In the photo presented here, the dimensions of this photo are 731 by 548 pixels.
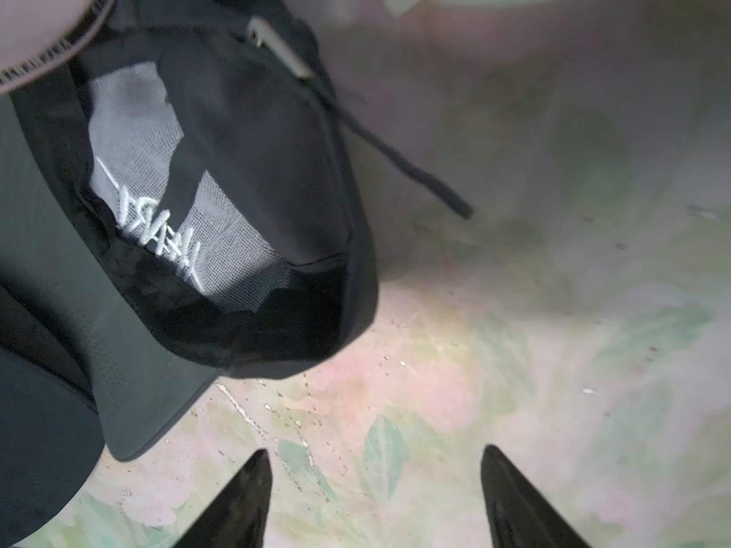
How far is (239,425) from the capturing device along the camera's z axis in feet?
0.623

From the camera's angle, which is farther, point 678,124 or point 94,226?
point 94,226

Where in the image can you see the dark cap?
(257,166)

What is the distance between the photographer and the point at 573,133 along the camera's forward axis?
0.387 feet

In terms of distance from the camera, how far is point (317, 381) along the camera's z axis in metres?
0.170

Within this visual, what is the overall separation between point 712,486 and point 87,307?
33.1 centimetres

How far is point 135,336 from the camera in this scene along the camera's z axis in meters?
0.166

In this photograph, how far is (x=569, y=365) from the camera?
137 mm

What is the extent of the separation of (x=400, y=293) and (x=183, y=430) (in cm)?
17.2

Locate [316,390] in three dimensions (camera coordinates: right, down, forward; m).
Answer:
(-0.027, 0.061, 0.171)

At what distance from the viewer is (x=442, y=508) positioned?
170 mm

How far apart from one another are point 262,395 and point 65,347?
0.447 ft

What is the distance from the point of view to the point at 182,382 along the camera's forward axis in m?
0.153

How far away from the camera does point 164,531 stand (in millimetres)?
231

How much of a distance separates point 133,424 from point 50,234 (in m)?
0.107

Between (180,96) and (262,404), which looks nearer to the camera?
(180,96)

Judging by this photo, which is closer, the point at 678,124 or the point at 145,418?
the point at 678,124

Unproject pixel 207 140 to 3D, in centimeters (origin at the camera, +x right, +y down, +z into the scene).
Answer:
(-6.6, -5.2, 13.2)
